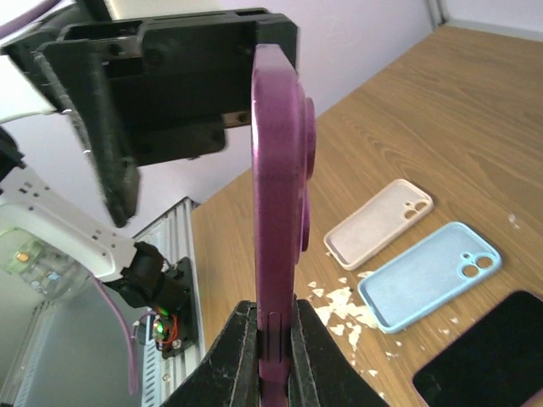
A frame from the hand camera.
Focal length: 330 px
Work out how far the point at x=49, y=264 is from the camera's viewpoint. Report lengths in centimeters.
approx. 80.0 cm

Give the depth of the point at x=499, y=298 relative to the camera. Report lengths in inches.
approx. 13.2 in

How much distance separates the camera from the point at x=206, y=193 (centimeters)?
approx. 86.1 cm

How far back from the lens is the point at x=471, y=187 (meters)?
approx. 0.429 m

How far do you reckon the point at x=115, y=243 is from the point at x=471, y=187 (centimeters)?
approx. 50.1 cm

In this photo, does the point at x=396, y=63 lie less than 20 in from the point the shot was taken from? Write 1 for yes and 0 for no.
0

